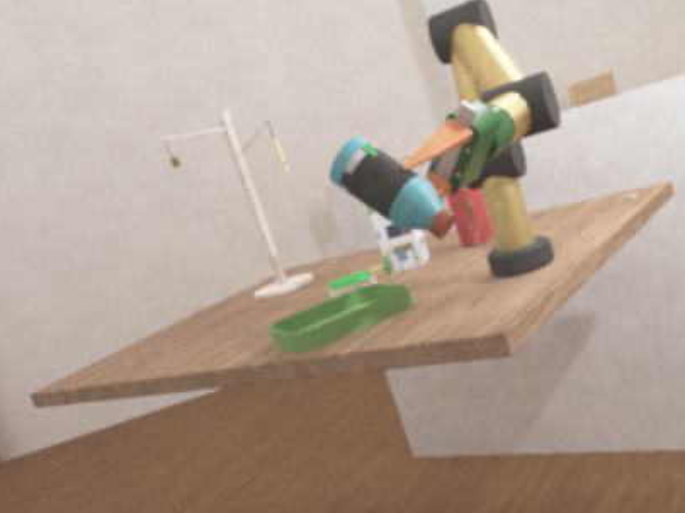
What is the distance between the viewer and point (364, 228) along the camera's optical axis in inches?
89.12

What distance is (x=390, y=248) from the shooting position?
146.7 cm

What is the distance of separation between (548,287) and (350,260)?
2.902ft

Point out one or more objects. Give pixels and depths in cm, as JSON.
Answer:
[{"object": "tray", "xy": [337, 310], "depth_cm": 126.6}, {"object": "bottle", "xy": [390, 189], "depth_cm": 78.2}, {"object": "can", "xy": [471, 218], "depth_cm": 145.8}]

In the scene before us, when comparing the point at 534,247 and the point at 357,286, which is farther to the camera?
the point at 357,286

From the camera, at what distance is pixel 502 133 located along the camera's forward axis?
908mm

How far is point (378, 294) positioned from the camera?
127.0 centimetres

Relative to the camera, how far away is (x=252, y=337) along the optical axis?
1326 mm

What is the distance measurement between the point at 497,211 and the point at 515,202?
0.03 m

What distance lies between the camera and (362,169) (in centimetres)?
79.5

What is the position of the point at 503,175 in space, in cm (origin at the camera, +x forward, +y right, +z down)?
(110.9, 23.0, -11.5)

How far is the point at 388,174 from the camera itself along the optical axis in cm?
78.7

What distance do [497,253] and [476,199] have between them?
333mm

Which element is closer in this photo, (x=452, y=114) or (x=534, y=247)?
(x=452, y=114)

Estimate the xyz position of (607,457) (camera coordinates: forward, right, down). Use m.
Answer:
(1.991, 0.693, 0.526)

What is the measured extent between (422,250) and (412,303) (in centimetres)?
33.7

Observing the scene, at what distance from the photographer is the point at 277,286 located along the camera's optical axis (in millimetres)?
1725
